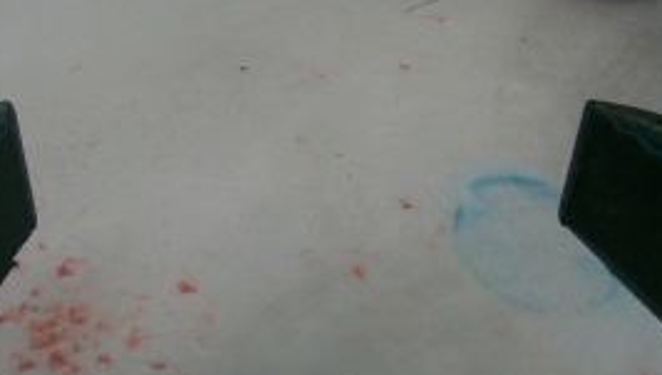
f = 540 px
further back: the surface at (92, 43) or the surface at (211, 309) - the surface at (92, 43)
the surface at (519, 264) vs the surface at (231, 83) nearer - the surface at (519, 264)
distance camera to the surface at (484, 130) - 20 centimeters
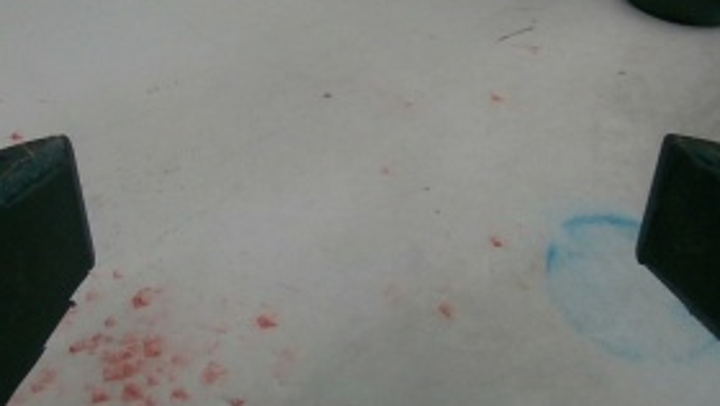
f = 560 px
further back: the surface at (376, 327) or the surface at (628, 91) - the surface at (628, 91)
the surface at (420, 361) vs the surface at (718, 124) nearer - the surface at (420, 361)
distance camera to the surface at (212, 178) - 17 centimeters
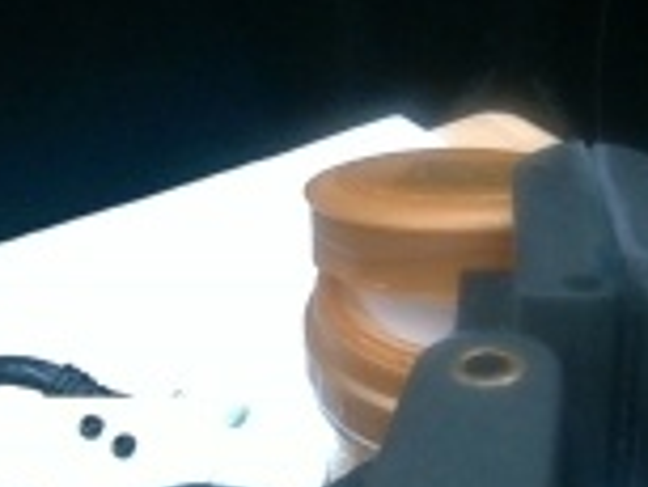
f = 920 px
further back: the surface at (78, 137) or the surface at (565, 2) - the surface at (565, 2)
the surface at (196, 374) vs the surface at (154, 268) nearer - the surface at (196, 374)
distance camera to the surface at (340, 421) - 12 centimeters
